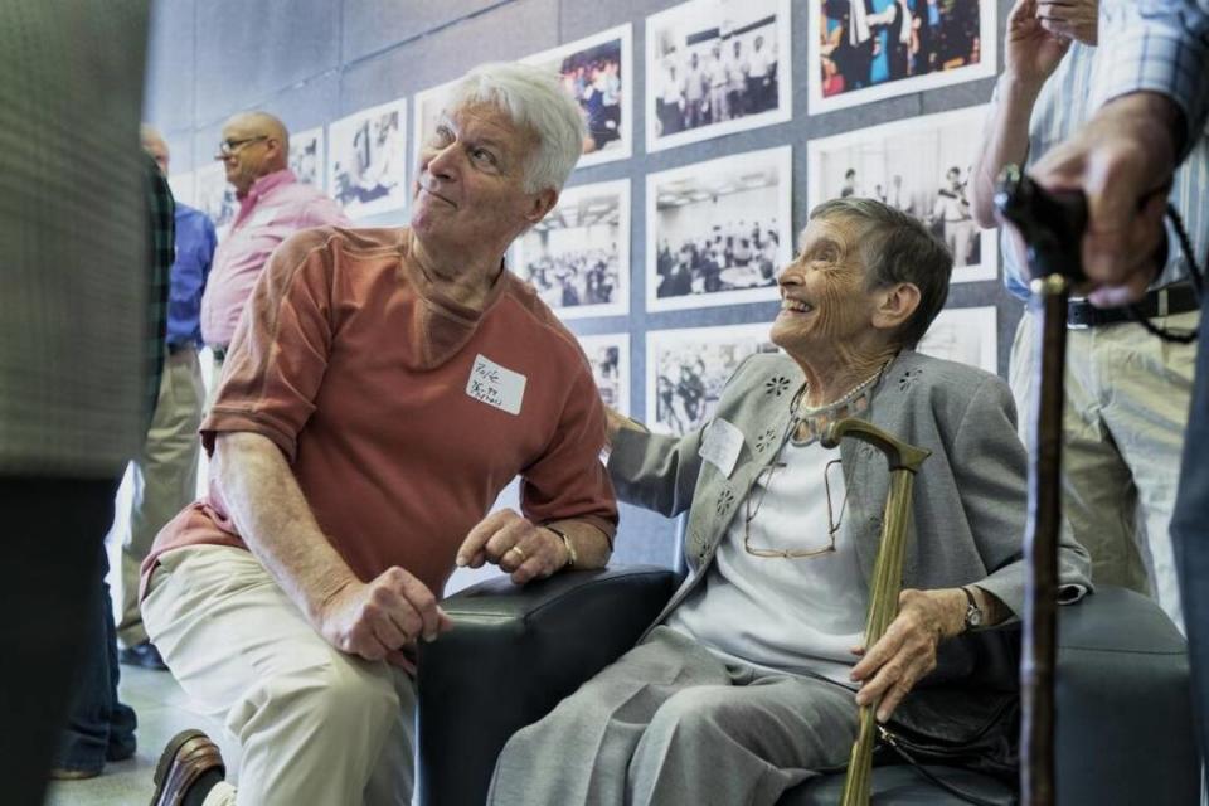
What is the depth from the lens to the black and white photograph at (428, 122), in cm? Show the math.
Edge pixels: (453, 80), (413, 173)
Physical span parallel to the image plane ≈ 34.6 cm
Span in the image = √((453 - 413)² + (173 - 80)²) = 101 px
Focal length ≈ 1280 px
Distance from the camera = focal length × physical span / span in the image = 1280 × 34.6 / 101 = 438.5 cm
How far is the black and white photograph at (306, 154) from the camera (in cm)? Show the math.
Edge pixels: (318, 127), (318, 188)
Physical span parallel to the image plane ≈ 24.1 cm
Span in the image = 188 - 127 = 61 px
Distance from the camera = focal length × physical span / span in the image = 1280 × 24.1 / 61 = 505.7 cm
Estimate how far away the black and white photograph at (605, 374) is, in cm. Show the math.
Edge pixels: (625, 333), (625, 414)
Physical span parallel to the image plane ≈ 23.7 cm
Span in the image = 414 - 333 = 81 px
Distance from the camera = focal length × physical span / span in the image = 1280 × 23.7 / 81 = 374.5 cm
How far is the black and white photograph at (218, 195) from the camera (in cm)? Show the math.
Edge pixels: (197, 169), (228, 230)
Physical span parallel to the image plane ≈ 30.8 cm
Span in the image = √((228 - 197)² + (230 - 169)²) = 68 px
Distance from the camera = focal length × physical span / span in the image = 1280 × 30.8 / 68 = 579.8 cm
